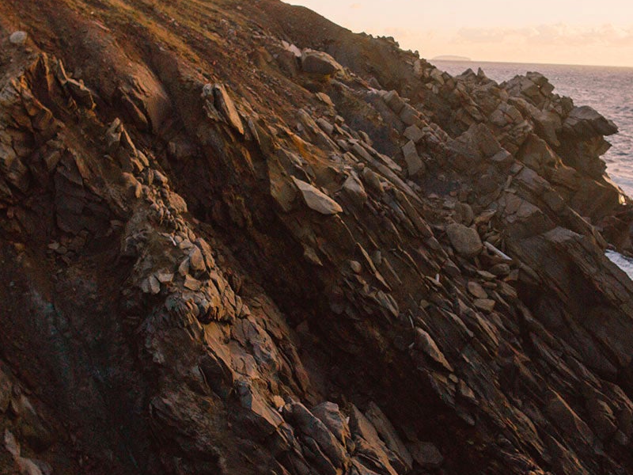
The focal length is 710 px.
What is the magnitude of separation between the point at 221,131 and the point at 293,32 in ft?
68.1

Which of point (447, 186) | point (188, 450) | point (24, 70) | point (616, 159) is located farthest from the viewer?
point (616, 159)

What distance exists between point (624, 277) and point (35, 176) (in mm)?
19306

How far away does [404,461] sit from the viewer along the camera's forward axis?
17579 millimetres

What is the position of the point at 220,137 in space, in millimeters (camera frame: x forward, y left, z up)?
(20008, 2609, 2850)

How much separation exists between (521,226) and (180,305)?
15.2m

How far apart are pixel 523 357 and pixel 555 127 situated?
20949 mm

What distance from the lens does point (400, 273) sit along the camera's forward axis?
66.6 feet

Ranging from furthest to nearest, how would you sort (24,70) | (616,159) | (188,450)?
(616,159), (24,70), (188,450)

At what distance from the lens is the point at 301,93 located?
27850 mm

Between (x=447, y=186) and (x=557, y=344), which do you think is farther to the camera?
(x=447, y=186)

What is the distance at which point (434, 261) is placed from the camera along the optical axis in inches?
848

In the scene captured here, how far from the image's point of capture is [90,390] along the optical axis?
1617 centimetres

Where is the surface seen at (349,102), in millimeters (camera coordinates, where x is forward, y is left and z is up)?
(30376, -1499, 5916)

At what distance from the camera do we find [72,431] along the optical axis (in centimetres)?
1579

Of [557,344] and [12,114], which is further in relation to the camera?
[557,344]

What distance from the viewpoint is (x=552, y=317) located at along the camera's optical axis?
78.7 ft

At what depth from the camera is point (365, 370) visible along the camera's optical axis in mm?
18852

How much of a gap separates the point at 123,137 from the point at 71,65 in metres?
3.20

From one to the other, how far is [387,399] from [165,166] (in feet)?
27.9

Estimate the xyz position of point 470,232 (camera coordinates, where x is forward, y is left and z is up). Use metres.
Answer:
(23.98, -5.35, 0.21)

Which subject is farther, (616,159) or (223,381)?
(616,159)

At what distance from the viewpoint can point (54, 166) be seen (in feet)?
58.2
